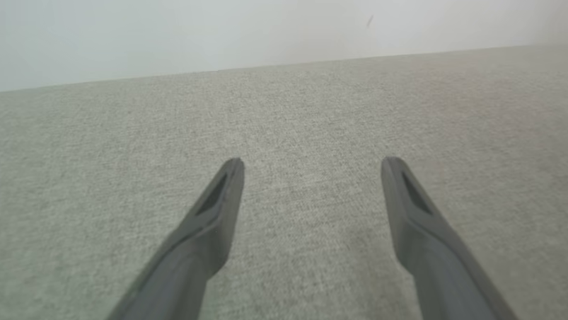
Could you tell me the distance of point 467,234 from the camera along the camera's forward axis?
0.391 feet

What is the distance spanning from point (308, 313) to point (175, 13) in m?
0.406

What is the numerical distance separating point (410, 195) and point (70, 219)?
4.91 inches

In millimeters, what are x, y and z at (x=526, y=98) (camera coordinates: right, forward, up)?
(151, 201, 38)

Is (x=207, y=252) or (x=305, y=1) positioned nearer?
(x=207, y=252)

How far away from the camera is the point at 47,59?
0.409 m

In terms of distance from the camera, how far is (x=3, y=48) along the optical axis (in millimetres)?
392

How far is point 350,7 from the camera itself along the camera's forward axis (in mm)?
459

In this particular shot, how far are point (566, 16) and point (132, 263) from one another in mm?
750

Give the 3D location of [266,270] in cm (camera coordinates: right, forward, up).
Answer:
(-0.6, 11.3, -3.6)

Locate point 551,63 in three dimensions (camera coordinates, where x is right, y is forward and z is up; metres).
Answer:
(0.213, 0.255, 0.077)

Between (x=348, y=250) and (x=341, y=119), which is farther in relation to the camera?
(x=341, y=119)

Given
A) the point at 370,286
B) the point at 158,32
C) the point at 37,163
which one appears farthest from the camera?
the point at 158,32

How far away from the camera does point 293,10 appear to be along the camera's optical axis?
445 mm

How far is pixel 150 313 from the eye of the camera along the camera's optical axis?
0.206 ft

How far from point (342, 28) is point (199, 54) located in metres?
0.195

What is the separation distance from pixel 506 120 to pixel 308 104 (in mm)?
112

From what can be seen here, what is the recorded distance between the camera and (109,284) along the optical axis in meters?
0.112

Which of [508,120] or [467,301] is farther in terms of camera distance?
[508,120]

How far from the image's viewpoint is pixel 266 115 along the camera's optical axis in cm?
19.9

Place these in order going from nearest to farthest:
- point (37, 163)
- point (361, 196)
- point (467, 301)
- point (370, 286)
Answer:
1. point (467, 301)
2. point (370, 286)
3. point (361, 196)
4. point (37, 163)

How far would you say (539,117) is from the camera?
0.596ft

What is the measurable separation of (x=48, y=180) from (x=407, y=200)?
152mm
